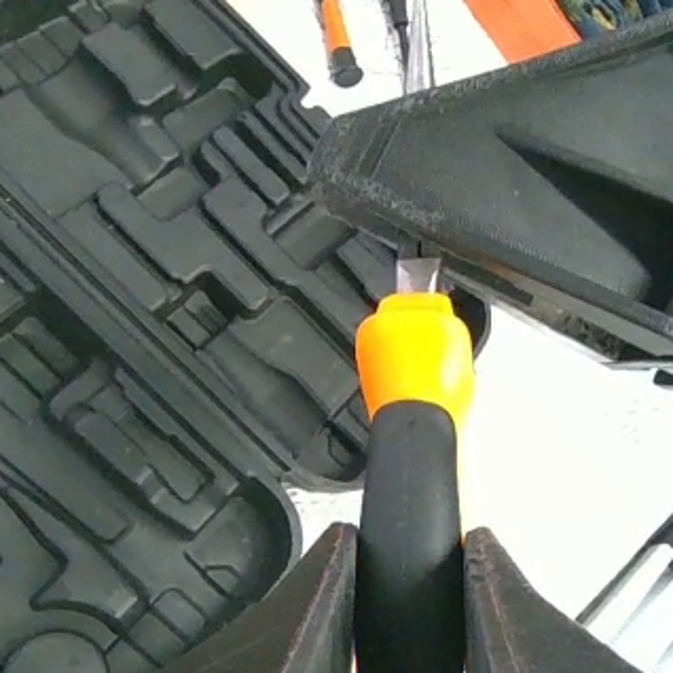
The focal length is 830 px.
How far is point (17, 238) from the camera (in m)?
0.31
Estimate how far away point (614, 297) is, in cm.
14.7
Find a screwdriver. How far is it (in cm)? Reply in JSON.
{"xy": [415, 358], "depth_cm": 14.6}
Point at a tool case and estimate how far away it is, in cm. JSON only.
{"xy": [58, 305], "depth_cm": 31.3}
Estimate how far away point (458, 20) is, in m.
0.50
